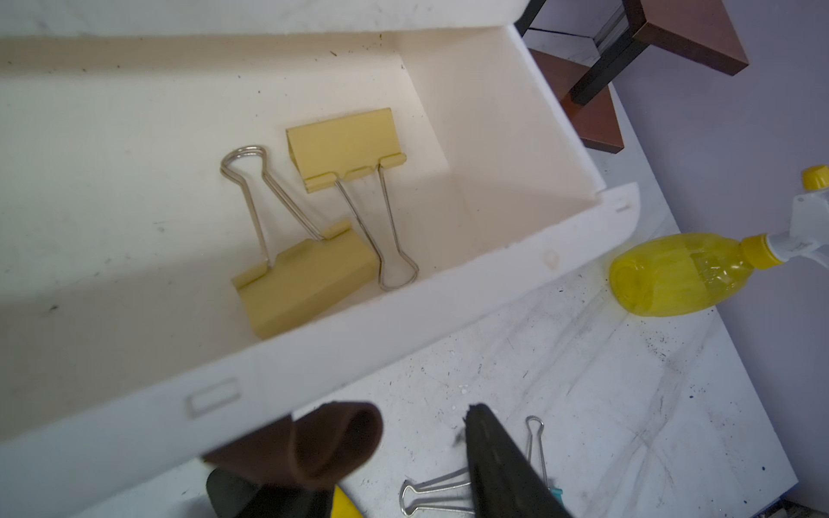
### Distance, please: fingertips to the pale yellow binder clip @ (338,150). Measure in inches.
4.3

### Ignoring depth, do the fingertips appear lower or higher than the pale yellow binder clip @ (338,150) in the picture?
lower

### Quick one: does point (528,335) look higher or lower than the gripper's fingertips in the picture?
higher

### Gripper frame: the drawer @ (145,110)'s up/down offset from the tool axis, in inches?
up: 3.3

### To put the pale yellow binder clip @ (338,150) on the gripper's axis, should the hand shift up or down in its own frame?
up

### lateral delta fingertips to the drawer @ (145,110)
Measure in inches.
left: 4.2

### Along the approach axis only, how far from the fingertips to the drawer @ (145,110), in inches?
2.6

